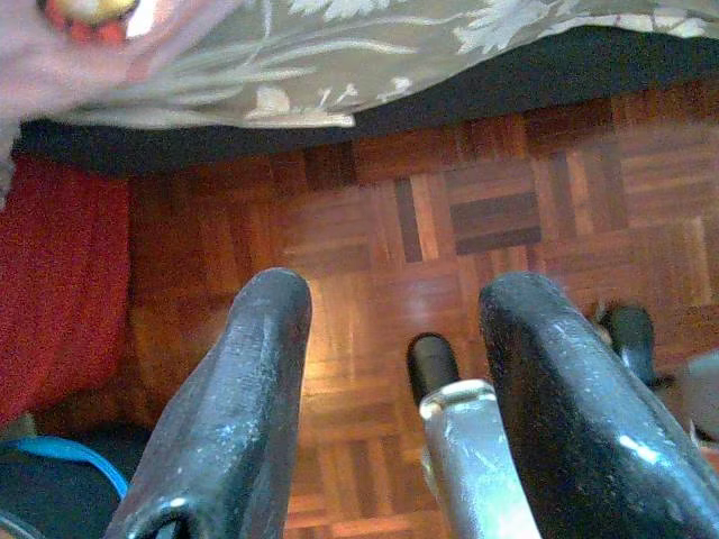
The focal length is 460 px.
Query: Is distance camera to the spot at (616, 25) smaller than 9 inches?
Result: no
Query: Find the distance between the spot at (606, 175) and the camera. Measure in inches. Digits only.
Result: 26.2
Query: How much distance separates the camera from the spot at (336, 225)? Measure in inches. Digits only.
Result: 26.8
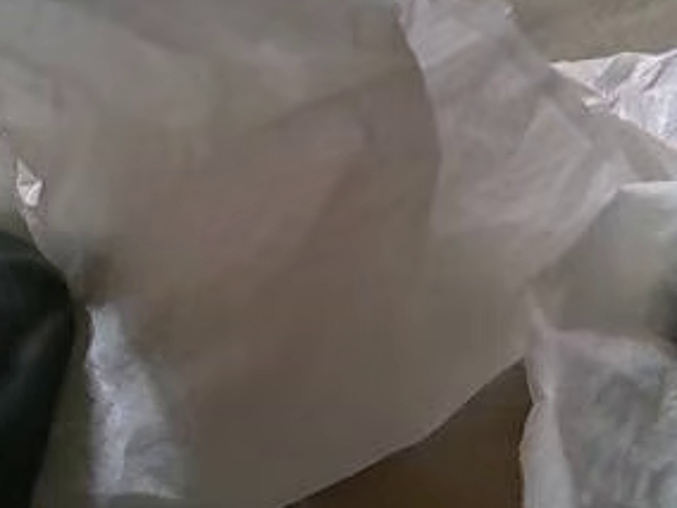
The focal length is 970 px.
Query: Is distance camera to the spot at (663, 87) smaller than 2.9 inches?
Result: no
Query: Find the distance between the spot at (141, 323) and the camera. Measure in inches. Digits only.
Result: 3.6
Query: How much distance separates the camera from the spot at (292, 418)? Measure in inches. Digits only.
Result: 3.6
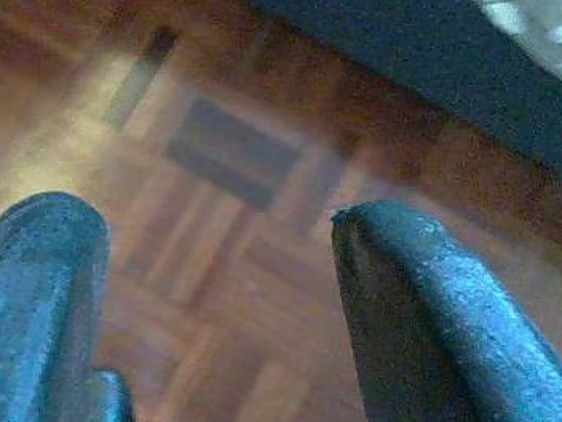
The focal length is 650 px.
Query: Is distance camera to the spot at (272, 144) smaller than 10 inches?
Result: no
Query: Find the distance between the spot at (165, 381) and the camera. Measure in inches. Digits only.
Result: 26.5
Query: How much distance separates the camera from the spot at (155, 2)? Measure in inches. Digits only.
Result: 27.5
